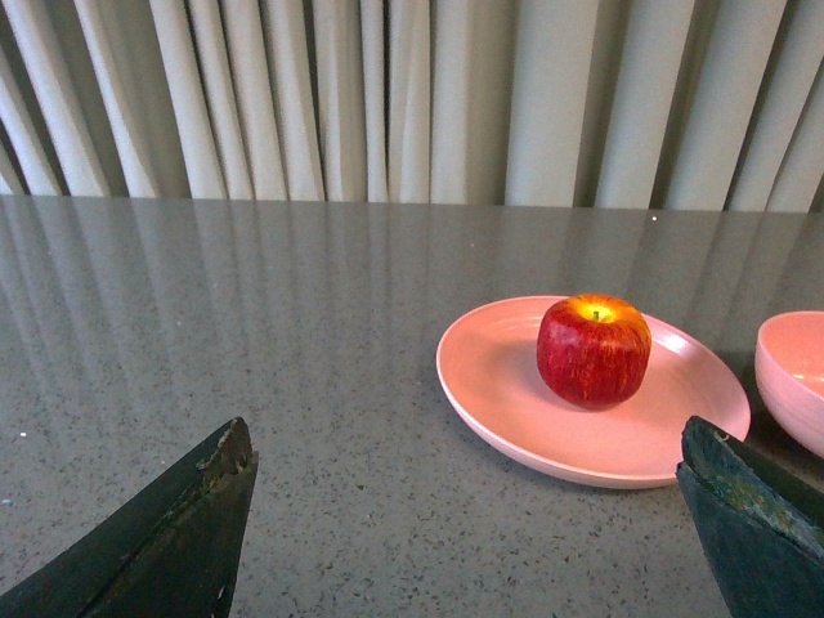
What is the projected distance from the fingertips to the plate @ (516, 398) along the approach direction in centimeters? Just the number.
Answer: 19.7
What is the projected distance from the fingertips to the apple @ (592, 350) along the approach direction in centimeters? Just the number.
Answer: 17.3
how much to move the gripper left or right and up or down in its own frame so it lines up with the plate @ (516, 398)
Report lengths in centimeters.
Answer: right 6.3; down 15.3
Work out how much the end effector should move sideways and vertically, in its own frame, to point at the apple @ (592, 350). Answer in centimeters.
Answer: right 9.8; down 9.9
